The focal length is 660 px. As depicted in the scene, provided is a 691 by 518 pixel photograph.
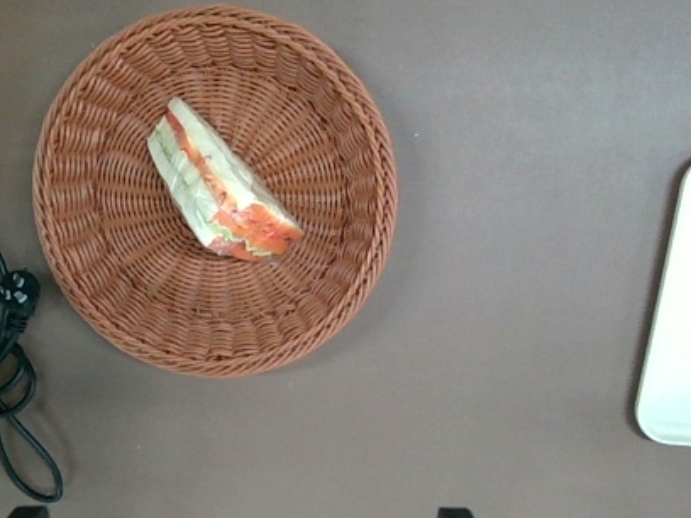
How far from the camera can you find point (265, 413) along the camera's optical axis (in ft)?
1.977

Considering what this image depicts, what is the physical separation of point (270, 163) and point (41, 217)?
0.629 ft

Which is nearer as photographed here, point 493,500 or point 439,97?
point 439,97

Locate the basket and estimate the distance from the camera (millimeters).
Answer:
(117, 273), 564 millimeters

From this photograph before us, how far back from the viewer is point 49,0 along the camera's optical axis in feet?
1.807

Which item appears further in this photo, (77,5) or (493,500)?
(493,500)

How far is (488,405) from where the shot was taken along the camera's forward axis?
0.610 m

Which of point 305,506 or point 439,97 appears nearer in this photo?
point 439,97

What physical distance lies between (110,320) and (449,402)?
0.312m

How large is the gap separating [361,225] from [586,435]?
294 millimetres

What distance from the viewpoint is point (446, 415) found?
2.000ft

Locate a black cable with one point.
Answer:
(5, 385)

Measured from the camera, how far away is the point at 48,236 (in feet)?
1.714

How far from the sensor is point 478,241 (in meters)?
0.590

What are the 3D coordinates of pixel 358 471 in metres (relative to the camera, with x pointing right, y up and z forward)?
(0.012, -0.202, 0.614)

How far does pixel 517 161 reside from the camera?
1.910 feet

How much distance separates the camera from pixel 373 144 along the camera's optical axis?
1.699 ft

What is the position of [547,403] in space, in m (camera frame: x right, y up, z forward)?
(0.186, -0.134, 0.612)

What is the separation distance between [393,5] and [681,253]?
32.6 cm
